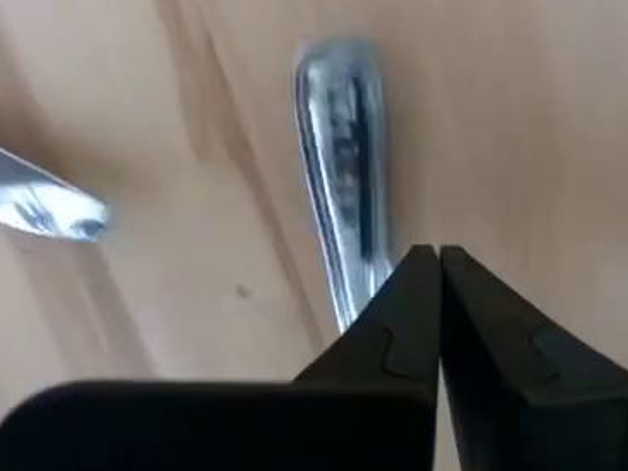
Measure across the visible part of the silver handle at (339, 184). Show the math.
Physical size ≈ 1.7 cm
Edges: (308, 187), (385, 181)
Size in pixels = √((385 - 308)² + (187 - 181)²) = 77 px
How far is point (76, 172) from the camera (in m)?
0.132
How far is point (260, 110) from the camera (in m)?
0.121
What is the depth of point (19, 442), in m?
0.036
